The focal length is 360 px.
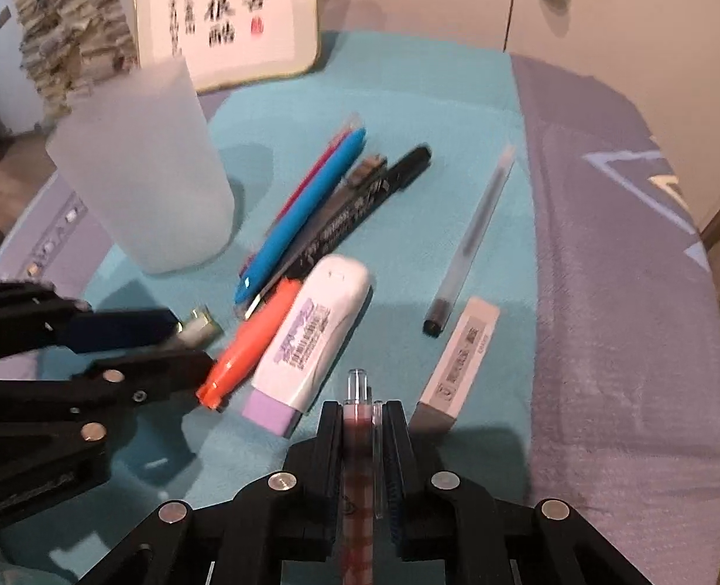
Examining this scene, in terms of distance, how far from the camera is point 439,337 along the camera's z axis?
0.153 meters

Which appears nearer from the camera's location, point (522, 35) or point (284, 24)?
point (284, 24)

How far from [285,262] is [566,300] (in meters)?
0.141

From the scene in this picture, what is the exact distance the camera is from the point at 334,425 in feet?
0.337

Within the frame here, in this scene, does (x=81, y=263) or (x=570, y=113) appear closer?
(x=81, y=263)

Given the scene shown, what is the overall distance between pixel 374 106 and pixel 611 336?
22.9 centimetres

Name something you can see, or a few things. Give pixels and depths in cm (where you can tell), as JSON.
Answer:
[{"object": "white eraser", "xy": [459, 364], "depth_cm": 13.6}, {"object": "red checked pen", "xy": [357, 510], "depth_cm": 10.0}, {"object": "clear pen", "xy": [470, 241]}]

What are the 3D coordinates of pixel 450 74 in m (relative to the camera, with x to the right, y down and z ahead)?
(0.085, -0.210, 0.292)

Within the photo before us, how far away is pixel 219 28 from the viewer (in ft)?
0.858

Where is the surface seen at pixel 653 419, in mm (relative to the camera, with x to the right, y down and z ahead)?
(142, 58, 123)

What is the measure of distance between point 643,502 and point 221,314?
8.62 inches

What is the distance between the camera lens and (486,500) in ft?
0.219

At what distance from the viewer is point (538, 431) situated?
12.7 cm

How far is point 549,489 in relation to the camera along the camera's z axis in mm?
113

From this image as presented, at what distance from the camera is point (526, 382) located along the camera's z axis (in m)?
0.139

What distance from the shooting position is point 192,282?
0.577ft

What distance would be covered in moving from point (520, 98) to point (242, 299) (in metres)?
0.289

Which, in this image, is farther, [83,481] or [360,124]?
[360,124]
